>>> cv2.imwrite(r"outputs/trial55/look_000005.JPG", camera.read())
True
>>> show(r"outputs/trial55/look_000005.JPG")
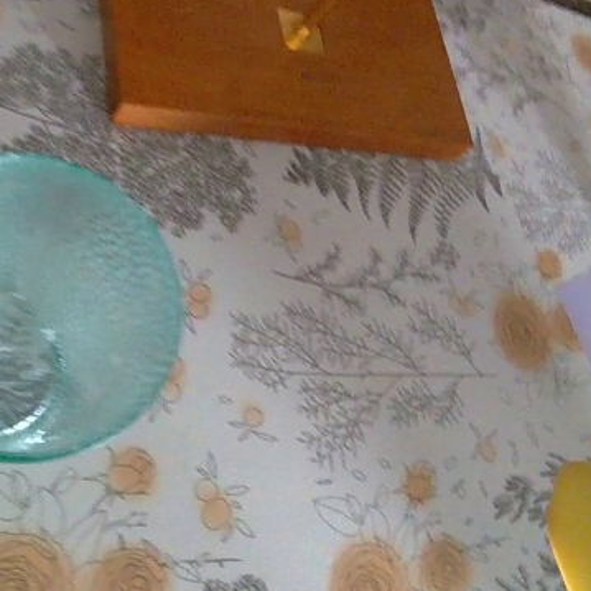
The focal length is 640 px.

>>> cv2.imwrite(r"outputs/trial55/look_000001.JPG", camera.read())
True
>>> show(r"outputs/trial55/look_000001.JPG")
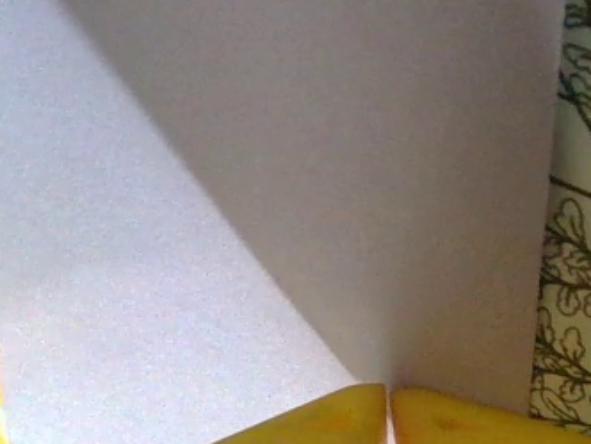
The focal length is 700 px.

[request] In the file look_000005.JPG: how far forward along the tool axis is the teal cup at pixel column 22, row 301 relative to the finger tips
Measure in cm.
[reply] Looks like 13.9 centimeters.
